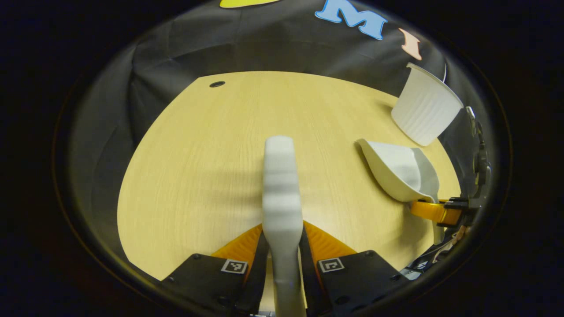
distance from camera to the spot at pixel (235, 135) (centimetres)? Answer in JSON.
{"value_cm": 27.9}
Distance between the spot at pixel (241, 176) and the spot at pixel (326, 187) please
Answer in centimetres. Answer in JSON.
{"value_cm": 14.2}
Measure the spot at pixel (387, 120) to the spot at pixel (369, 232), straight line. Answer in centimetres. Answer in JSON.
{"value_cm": 44.7}
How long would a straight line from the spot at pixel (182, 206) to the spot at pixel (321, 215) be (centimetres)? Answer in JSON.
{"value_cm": 22.5}
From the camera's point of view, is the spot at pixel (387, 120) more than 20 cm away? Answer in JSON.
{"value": true}
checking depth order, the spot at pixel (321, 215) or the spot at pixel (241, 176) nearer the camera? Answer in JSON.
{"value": "spot at pixel (321, 215)"}
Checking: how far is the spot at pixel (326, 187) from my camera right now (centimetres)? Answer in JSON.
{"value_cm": 22.0}
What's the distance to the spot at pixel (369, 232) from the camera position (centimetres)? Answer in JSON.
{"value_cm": 17.0}
